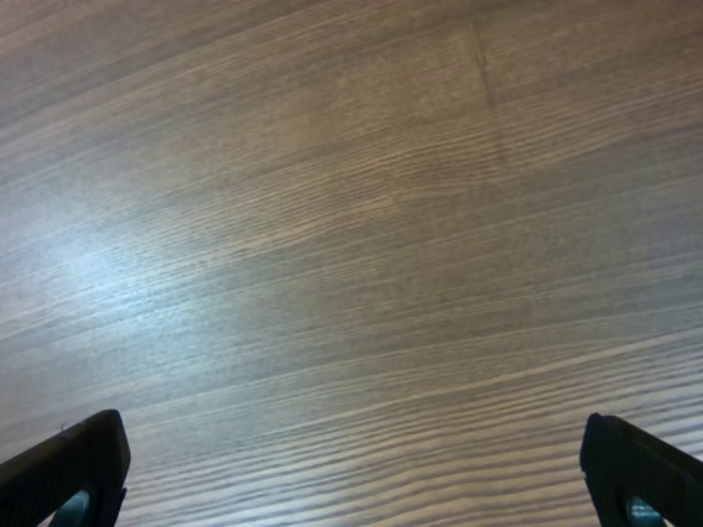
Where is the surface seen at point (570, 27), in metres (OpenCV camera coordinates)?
(0.136, -0.147, 0.289)

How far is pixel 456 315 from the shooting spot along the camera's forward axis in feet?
0.996

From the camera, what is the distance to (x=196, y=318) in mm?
336

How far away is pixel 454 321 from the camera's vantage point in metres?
0.304

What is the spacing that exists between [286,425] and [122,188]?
206 millimetres

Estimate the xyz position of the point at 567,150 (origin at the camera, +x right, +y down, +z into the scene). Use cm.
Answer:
(13.4, -7.0, 29.0)

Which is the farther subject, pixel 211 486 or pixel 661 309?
pixel 211 486

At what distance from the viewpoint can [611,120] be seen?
0.285m

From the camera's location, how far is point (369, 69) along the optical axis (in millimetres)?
312

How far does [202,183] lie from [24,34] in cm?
18.5

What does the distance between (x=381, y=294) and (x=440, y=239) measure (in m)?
0.052

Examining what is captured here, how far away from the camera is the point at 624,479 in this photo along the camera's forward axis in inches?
3.14

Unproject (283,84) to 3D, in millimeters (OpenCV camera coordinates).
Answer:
(-46, -122, 323)

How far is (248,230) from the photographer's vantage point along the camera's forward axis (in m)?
0.329

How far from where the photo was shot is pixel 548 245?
0.293 m

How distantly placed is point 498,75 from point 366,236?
5.20 inches

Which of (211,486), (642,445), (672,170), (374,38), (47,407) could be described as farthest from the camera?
(47,407)

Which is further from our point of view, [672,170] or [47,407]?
[47,407]

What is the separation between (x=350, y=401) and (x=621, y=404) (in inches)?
6.67

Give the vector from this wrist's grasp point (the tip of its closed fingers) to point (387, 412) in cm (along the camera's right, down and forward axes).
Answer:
(2.1, 6.3, 21.8)

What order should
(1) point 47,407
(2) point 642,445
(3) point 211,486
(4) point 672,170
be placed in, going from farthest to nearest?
(1) point 47,407, (3) point 211,486, (4) point 672,170, (2) point 642,445

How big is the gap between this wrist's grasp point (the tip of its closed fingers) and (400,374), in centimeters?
22.1

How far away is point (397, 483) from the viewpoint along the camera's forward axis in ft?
1.023

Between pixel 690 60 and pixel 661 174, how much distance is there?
0.230ft

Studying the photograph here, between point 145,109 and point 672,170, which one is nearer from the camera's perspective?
point 672,170

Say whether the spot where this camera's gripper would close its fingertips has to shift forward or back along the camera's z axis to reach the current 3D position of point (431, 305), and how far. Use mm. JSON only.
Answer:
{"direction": "forward", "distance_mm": 212}

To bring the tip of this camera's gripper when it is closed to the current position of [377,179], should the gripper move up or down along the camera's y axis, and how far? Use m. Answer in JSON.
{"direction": "up", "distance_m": 0.090}
